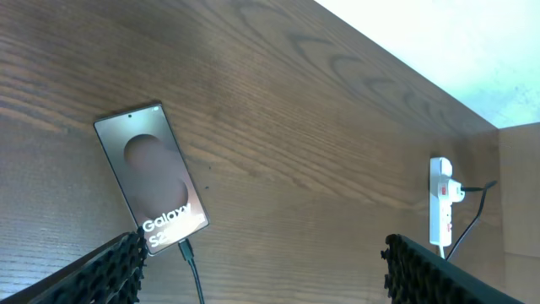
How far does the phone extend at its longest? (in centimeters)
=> 16.1 centimeters.
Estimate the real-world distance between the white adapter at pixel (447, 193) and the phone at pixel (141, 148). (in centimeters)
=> 63.0 centimeters.
